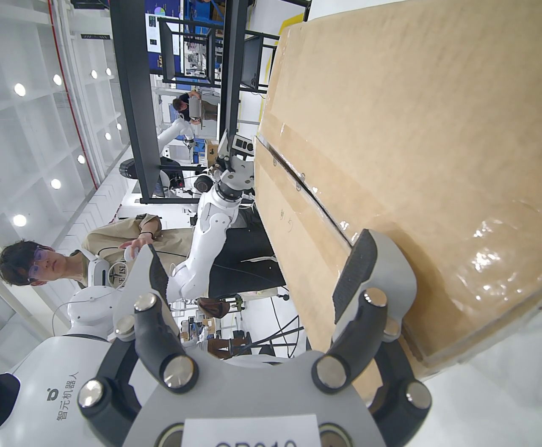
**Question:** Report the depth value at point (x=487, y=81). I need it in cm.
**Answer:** ~6.1 centimeters.

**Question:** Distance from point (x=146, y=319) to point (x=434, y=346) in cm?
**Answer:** ~11.2 centimeters.

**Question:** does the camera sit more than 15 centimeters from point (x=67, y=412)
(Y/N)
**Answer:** Y.

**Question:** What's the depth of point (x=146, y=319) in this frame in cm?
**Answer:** ~6.9 centimeters.

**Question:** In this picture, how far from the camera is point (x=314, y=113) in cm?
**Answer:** ~16.3 centimeters.

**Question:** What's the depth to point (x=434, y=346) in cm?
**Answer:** ~8.0 centimeters.

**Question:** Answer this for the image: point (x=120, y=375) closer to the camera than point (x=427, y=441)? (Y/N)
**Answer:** Y.

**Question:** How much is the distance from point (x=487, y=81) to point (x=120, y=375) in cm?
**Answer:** ~15.6 centimeters.

